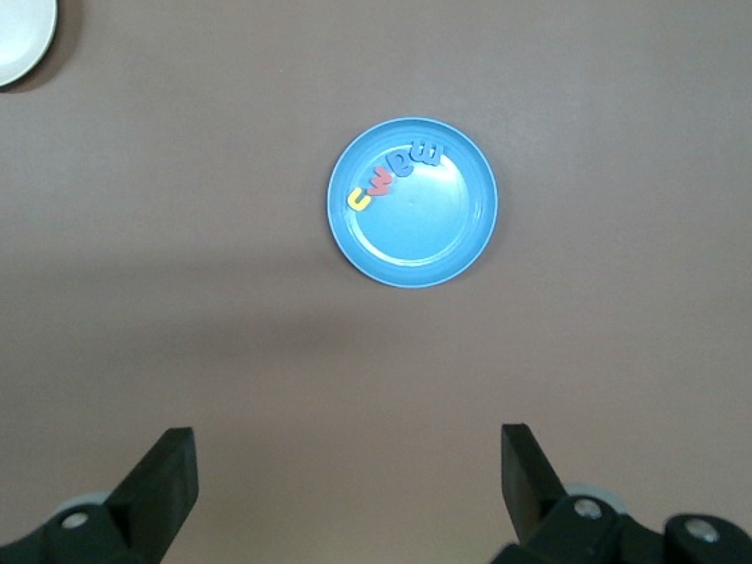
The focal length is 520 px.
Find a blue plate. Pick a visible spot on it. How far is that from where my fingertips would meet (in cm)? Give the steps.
Where the fingertips would meet: at (350, 433), depth ≈ 16.4 cm
Blue plate: at (412, 194), depth ≈ 61.9 cm
Forward = object depth - fingertip depth = 61.9 - 16.4 = 45.5 cm
Right of the fingertips ≈ 4.5 cm
Down from the fingertips ≈ -11.9 cm
Total distance = √(forward² + right² + down²) = √(45.5² + 4.5² + (-11.9)²) = 47.2 cm
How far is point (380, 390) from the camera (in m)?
0.651
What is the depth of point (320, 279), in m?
0.638
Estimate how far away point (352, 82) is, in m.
0.612
